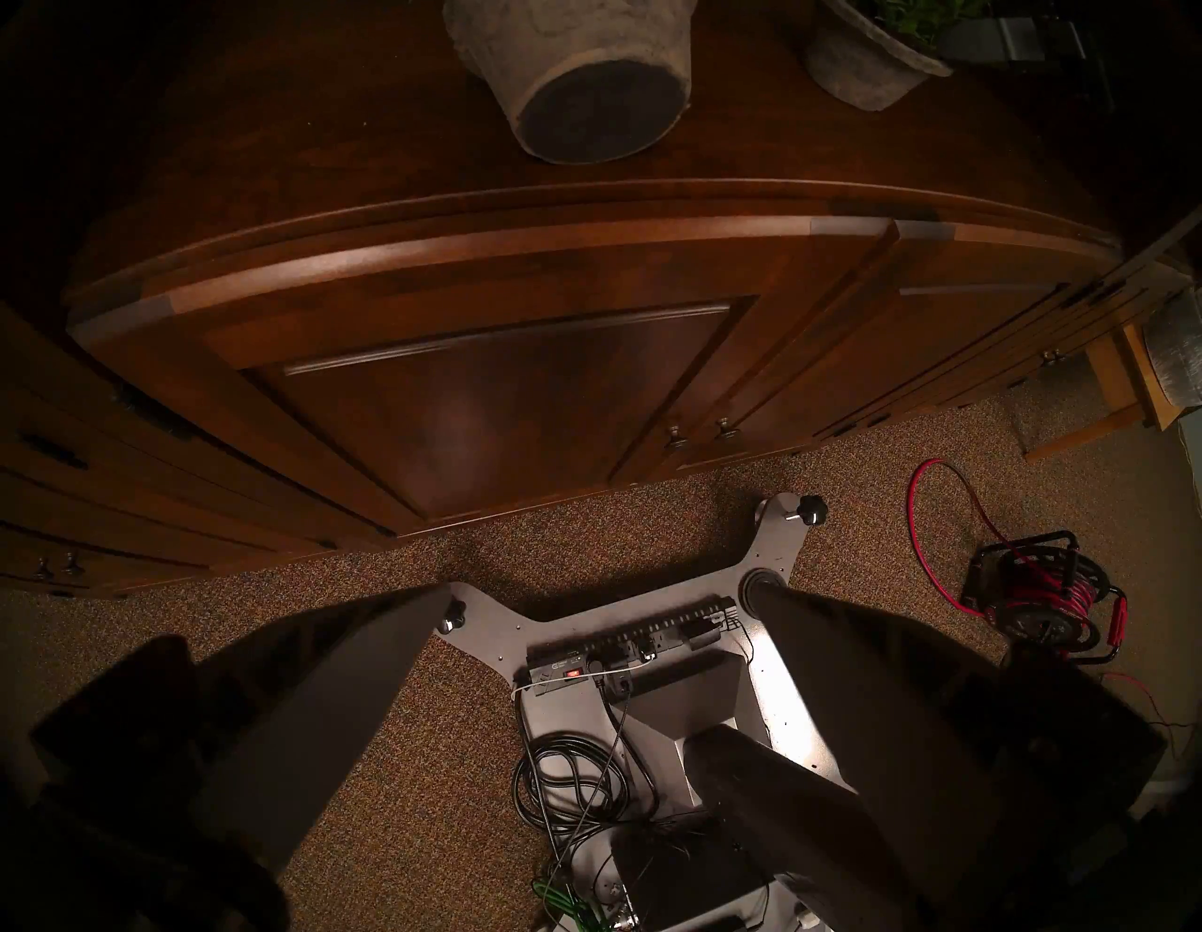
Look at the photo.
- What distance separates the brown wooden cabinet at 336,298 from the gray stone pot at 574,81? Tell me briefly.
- Best guess: 12.5 cm.
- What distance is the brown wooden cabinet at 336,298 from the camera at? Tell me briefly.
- It's 17.9 cm away.
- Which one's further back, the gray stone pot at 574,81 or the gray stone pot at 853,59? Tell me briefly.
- Probably the gray stone pot at 853,59.
